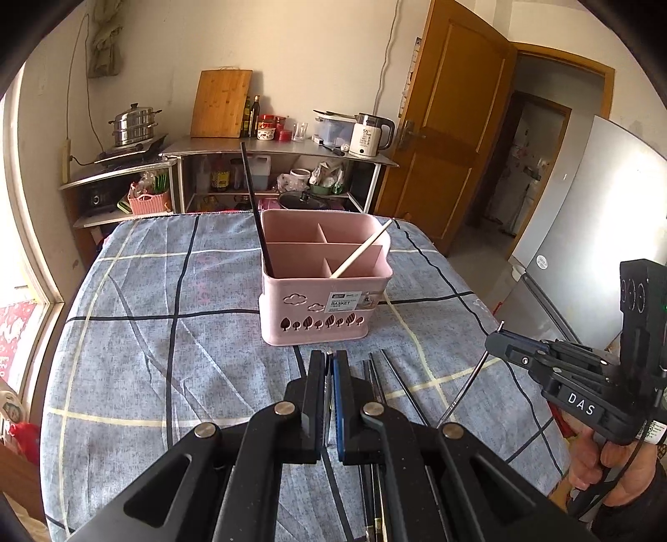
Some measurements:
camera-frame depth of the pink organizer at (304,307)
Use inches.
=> The pink organizer at (304,307) sits about 11.4 in away.
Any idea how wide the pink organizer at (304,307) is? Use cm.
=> It measures about 13.9 cm.
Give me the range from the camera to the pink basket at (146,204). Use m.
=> Estimated at 0.964 m.
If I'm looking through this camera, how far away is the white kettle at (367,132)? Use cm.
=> Around 108.8 cm.
